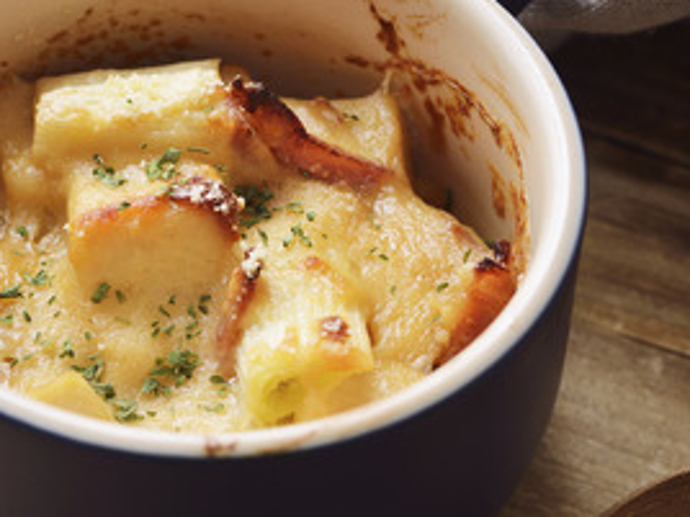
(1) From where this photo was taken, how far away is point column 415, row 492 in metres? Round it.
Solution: ~0.48 m
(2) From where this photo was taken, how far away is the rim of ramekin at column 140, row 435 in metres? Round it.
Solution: ~0.46 m
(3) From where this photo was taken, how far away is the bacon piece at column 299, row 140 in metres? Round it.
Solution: ~0.53 m
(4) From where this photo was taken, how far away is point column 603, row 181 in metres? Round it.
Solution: ~0.59 m
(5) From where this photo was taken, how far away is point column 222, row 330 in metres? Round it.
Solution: ~0.51 m
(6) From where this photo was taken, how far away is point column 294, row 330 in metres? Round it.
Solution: ~0.49 m
